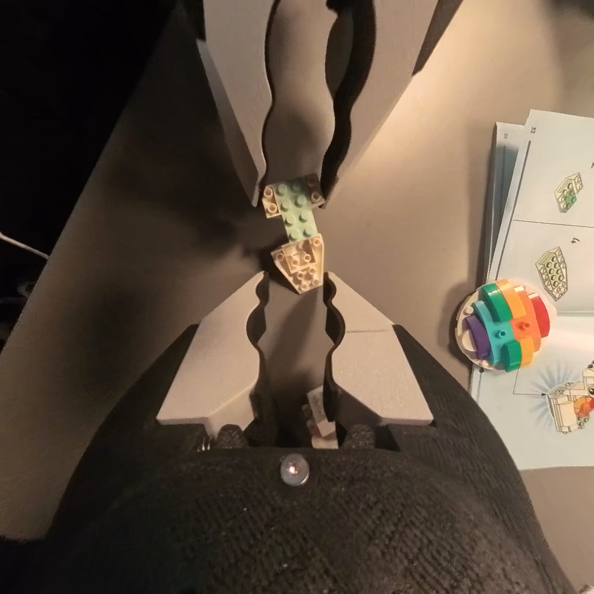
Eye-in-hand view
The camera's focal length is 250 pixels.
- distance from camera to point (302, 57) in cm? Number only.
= 15.0
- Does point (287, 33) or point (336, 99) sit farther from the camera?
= point (287, 33)
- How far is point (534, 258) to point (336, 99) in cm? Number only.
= 16.6
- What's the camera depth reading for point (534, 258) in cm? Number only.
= 16.7
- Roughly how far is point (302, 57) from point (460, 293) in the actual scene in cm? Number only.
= 18.3
